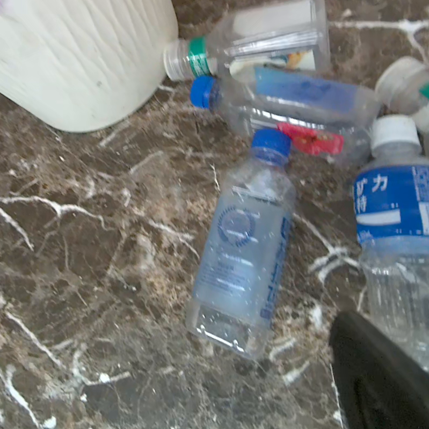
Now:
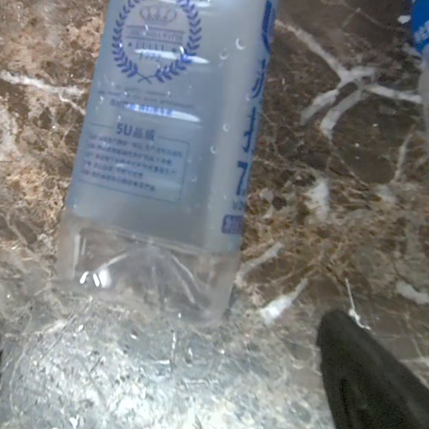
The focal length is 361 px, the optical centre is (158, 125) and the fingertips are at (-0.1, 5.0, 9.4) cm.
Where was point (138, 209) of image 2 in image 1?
[224, 299]
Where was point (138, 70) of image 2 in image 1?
[228, 239]
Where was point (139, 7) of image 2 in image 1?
[229, 213]
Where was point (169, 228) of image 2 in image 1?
[237, 310]
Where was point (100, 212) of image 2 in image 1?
[208, 298]
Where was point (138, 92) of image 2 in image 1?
[227, 249]
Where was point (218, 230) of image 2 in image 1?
[259, 315]
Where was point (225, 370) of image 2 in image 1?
[261, 409]
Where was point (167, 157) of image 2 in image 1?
[238, 279]
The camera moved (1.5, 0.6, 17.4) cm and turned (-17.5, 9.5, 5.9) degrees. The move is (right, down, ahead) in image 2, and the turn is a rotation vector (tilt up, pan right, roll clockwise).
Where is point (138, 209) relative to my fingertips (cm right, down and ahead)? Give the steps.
Same point in image 1: (224, 299)
Lens distortion: small, but non-square pixels can throw off triangulation
Depth ≈ 10.4 cm
Right of the camera = (x − centre x) × depth ÷ focal length = (138 − 158) × 10.4 ÷ 361 = -0.6 cm
Down from the camera = (y − centre y) × depth ÷ focal length = (209 − 125) × 10.4 ÷ 361 = 2.4 cm
Offset = (right, down, depth) − fingertips = (-0.6, 2.4, 10.4) − (-0.1, 5.0, 9.4) = (-0.5, -2.6, 1.0) cm
Between the fingers? no
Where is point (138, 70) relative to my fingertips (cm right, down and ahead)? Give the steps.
Same point in image 1: (228, 239)
Lens distortion: small, but non-square pixels can throw off triangulation
Depth ≈ 10.8 cm
Right of the camera = (x − centre x) × depth ÷ focal length = (138 − 158) × 10.8 ÷ 361 = -0.6 cm
Down from the camera = (y − centre y) × depth ÷ focal length = (70 − 125) × 10.8 ÷ 361 = -1.6 cm
Offset = (right, down, depth) − fingertips = (-0.6, -1.6, 10.8) − (-0.1, 5.0, 9.4) = (-0.5, -6.6, 1.4) cm
Between the fingers? no
